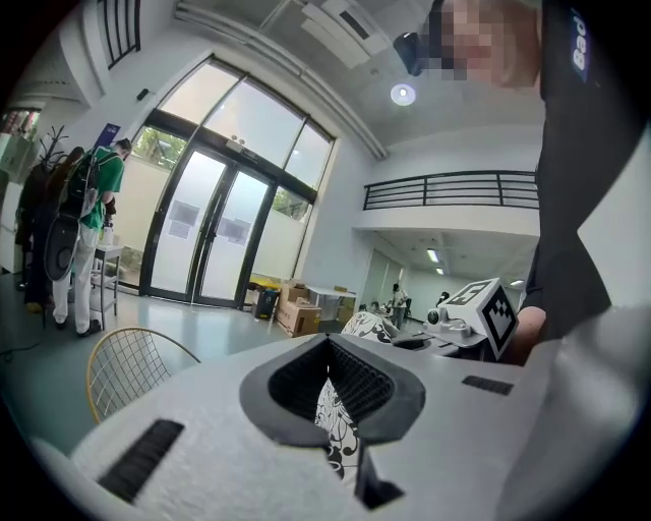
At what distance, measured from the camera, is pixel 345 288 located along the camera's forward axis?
3.277 meters

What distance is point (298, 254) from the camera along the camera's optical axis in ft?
10.165

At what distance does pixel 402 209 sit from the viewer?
9.438 feet

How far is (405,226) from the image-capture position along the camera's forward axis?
108.42 inches

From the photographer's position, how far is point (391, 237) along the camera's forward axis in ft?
13.989

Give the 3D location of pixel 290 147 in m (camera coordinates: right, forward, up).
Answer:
(-0.699, 2.669, 2.264)

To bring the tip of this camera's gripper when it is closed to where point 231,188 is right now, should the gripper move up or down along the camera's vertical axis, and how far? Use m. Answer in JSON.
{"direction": "up", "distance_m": 1.176}

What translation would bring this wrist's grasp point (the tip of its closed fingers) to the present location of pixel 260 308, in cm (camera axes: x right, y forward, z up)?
(-106.3, 224.6, -77.3)

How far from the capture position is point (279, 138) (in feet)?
8.174

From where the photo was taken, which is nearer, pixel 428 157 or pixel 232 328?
pixel 232 328

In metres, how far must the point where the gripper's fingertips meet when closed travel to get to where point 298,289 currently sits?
2.468

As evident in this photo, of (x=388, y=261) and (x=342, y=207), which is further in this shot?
(x=388, y=261)

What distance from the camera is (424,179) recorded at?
9.096ft

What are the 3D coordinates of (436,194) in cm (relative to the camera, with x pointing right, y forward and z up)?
(227.3, 258.8, 130.2)

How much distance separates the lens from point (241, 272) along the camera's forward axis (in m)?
2.391

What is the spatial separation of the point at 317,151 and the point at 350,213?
1.662m

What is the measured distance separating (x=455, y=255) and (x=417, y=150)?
3.133 meters

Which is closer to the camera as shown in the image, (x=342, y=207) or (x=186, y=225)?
(x=186, y=225)

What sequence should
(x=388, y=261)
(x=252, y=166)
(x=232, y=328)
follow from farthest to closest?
(x=388, y=261)
(x=252, y=166)
(x=232, y=328)

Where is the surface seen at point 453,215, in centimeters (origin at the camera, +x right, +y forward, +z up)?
(222.9, 216.7, 75.9)

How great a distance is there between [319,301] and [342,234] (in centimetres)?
164.0

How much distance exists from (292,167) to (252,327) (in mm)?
2950

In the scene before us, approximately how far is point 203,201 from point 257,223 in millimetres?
927

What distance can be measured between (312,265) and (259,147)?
8.076 feet

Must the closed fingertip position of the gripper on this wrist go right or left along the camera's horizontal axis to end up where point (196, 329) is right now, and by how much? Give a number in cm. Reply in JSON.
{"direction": "left", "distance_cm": 149.9}

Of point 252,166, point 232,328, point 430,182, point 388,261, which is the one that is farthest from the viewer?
point 388,261

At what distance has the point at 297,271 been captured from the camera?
3009 mm
